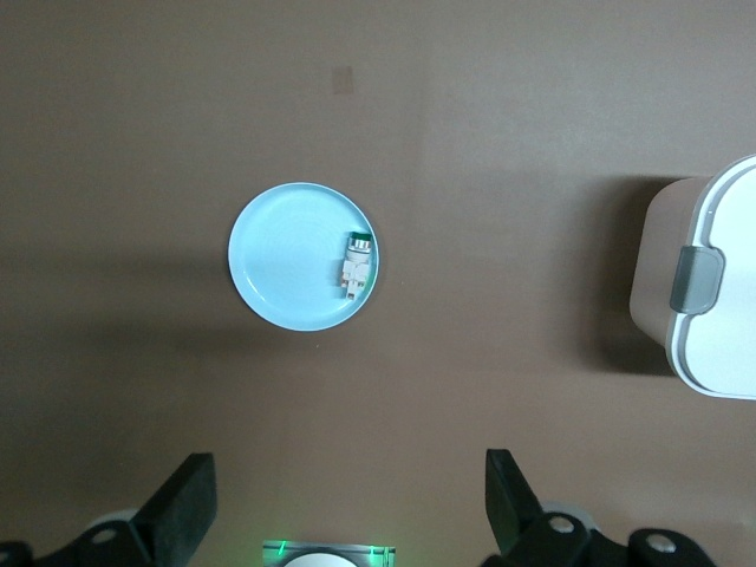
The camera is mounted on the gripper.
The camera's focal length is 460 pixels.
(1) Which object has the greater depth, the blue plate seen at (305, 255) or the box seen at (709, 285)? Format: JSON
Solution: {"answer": "blue plate"}
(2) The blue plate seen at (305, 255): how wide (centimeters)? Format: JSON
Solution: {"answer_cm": 18.6}
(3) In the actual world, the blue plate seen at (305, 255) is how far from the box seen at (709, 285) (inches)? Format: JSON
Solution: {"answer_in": 17.0}
